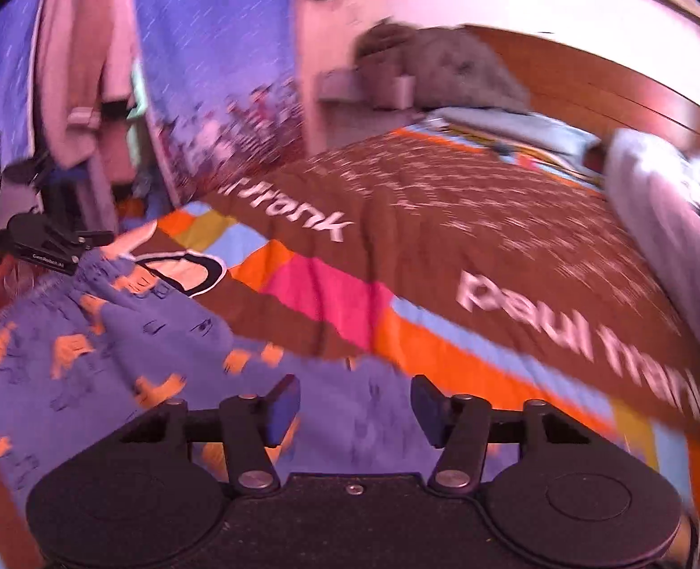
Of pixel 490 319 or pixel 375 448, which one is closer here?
pixel 375 448

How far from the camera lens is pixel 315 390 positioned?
240mm

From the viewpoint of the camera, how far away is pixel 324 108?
1.403 m

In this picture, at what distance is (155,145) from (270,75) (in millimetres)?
450

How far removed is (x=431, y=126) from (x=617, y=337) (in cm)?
104.9

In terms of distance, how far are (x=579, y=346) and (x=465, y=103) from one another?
3.797ft

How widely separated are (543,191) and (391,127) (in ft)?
2.481

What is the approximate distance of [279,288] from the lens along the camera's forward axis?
1.184 ft

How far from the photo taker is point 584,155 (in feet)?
3.361

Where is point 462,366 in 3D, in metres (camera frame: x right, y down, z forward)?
(0.103, 0.074, 0.288)

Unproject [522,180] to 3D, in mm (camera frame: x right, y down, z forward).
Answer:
(439, -270, 747)

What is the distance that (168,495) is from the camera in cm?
4.4

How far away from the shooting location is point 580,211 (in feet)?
2.067

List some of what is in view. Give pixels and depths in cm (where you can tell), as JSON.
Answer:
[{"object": "blue fabric wardrobe curtain", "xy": [207, 72], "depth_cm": 78.0}, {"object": "wooden headboard", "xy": [620, 95]}]

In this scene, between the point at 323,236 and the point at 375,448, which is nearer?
the point at 375,448

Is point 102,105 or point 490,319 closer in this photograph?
point 490,319

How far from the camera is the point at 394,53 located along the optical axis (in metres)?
1.079

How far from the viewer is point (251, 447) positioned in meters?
0.065
